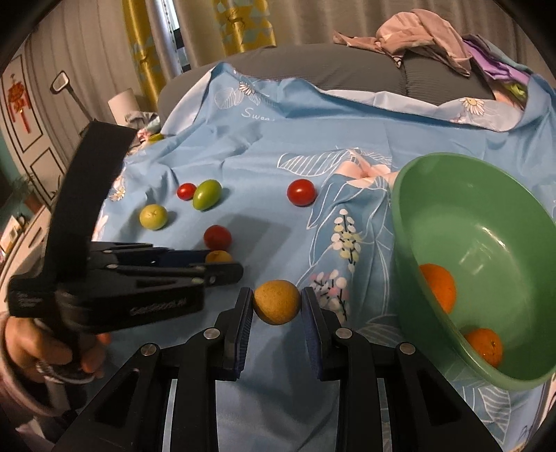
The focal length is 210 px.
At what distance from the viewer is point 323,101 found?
42.1cm

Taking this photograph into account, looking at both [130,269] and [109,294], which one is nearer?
[109,294]

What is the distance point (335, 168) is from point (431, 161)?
11.7 cm

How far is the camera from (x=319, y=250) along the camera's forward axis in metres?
0.17

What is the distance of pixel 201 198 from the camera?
0.840 ft

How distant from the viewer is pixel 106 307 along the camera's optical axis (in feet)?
0.23

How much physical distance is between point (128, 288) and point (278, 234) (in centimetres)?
15.8

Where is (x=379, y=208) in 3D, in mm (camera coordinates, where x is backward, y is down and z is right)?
(-192, -29, 101)

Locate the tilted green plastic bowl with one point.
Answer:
(410,243)

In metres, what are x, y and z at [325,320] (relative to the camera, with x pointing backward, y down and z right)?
(-0.088, 0.036, 0.021)

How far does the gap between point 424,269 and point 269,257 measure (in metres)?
0.14

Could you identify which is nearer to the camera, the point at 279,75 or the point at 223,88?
the point at 279,75

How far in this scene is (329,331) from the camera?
81mm

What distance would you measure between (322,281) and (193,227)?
17.7 cm

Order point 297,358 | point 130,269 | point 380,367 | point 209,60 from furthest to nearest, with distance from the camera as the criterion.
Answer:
point 209,60 > point 297,358 > point 130,269 > point 380,367

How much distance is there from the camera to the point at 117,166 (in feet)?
0.25

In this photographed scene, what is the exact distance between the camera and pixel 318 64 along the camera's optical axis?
390mm

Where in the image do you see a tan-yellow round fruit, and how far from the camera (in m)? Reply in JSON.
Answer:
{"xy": [276, 301], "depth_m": 0.106}

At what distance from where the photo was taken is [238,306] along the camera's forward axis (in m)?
0.10
